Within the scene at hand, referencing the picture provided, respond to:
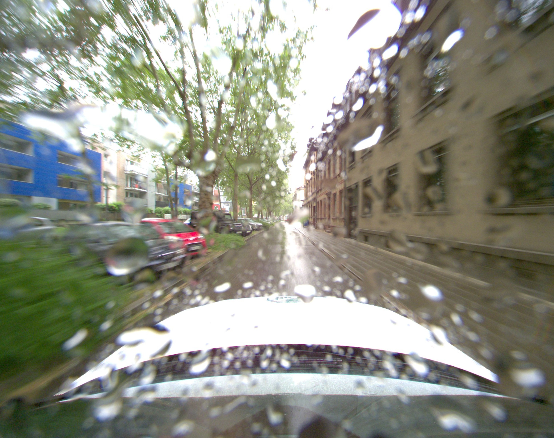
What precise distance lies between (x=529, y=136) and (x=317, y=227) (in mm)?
23081

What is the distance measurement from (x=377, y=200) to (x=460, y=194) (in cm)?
455

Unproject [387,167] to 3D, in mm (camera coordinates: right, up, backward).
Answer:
(4535, 2126, -8832)

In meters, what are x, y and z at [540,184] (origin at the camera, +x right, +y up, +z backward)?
(4.72, 0.59, -3.78)

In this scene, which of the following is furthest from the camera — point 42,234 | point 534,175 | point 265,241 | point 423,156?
point 265,241

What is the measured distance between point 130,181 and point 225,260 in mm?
39641

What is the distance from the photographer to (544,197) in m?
3.70

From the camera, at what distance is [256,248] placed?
11.0 metres

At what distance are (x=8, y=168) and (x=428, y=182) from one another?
33.1 metres

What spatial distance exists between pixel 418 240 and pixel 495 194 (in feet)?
8.54

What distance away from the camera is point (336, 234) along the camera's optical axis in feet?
57.4

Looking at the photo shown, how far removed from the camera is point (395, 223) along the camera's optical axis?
8.18m

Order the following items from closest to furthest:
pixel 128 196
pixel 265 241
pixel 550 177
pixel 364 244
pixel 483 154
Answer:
pixel 550 177 → pixel 483 154 → pixel 364 244 → pixel 265 241 → pixel 128 196

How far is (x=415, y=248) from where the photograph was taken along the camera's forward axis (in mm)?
6906

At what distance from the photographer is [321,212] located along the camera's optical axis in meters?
24.8

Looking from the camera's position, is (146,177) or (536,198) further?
(146,177)

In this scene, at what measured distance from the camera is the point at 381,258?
7.57 meters

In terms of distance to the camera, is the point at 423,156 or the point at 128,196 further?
the point at 128,196

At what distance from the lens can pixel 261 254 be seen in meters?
9.21

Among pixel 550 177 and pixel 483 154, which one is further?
pixel 483 154

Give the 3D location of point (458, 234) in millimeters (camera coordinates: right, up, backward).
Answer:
(4502, -423, -5262)

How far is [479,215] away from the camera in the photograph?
466cm

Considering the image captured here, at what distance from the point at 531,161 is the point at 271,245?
985 cm
